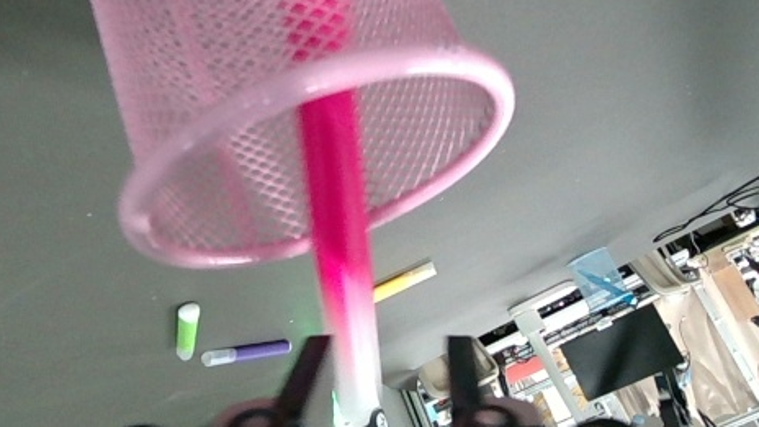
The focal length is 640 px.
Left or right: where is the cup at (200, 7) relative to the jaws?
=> left
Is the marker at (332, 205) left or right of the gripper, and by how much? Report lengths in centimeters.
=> left 1.0 centimeters
